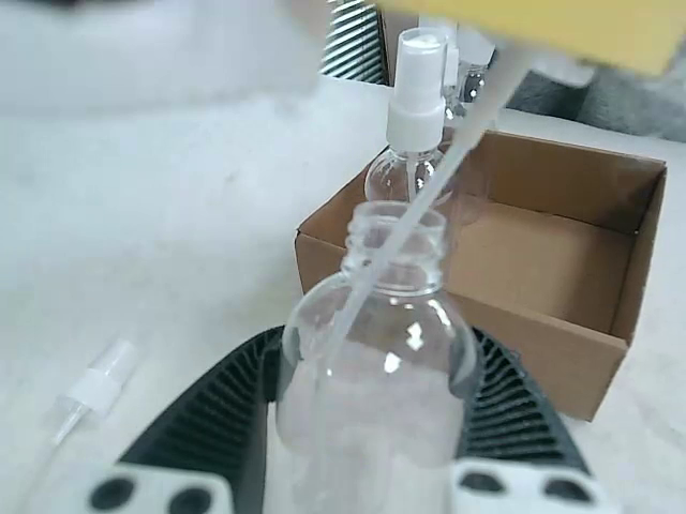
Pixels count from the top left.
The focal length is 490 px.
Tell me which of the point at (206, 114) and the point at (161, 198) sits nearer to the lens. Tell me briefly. The point at (161, 198).
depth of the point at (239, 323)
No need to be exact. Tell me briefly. 284mm from the camera.
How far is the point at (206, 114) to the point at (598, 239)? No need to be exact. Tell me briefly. I get 391mm.
